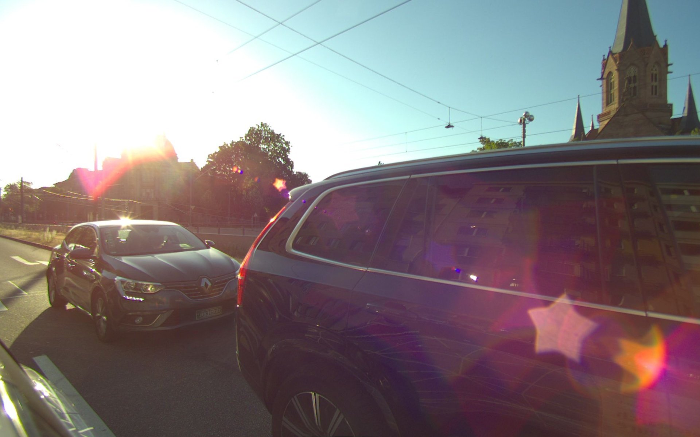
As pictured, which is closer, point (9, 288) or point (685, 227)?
point (685, 227)

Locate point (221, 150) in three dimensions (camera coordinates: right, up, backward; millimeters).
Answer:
(-24540, 12966, -72441)

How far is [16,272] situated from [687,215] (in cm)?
1381

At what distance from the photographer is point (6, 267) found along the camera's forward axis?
11.6 meters

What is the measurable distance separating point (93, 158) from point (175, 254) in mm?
30421

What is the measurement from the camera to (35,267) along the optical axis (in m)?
11.5

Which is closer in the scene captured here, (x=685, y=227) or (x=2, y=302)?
(x=685, y=227)

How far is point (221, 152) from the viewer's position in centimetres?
7241

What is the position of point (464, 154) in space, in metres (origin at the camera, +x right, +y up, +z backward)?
(0.54, 0.27, -1.63)

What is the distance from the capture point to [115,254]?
474 centimetres

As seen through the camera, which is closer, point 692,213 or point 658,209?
point 692,213

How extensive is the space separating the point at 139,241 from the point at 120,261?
2636 millimetres

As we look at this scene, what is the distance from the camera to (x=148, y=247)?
23.1ft

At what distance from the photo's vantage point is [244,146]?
6582 centimetres

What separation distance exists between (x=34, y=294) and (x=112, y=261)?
4394 mm

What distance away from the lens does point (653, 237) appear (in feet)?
3.42

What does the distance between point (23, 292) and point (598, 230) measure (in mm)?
9663

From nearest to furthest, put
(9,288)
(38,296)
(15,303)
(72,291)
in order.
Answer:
(72,291) < (15,303) < (38,296) < (9,288)

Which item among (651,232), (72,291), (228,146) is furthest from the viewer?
(228,146)

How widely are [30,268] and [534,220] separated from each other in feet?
46.9

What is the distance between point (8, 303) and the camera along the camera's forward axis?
636cm

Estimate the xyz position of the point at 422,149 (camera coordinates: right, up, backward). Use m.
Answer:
(0.35, 0.30, -1.65)

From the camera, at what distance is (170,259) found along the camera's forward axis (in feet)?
14.8
